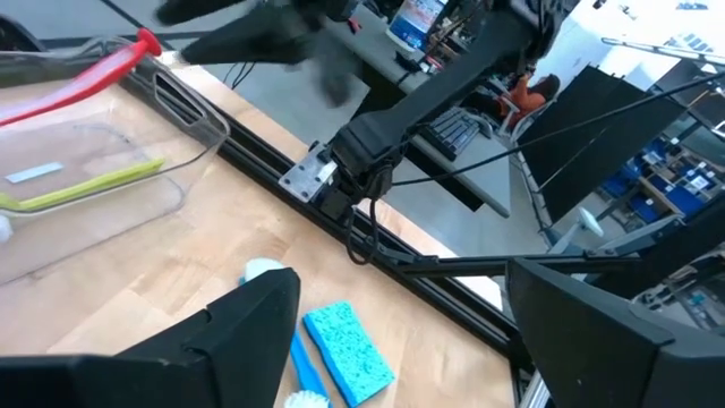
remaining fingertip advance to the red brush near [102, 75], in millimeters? roughly 279 millimeters
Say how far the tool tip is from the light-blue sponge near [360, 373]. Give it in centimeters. roughly 30.0 centimeters
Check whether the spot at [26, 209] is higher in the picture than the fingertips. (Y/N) Y
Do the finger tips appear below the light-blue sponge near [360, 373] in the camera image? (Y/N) N
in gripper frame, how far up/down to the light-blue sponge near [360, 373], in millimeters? 229 millimeters down
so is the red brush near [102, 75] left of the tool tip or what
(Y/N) Y
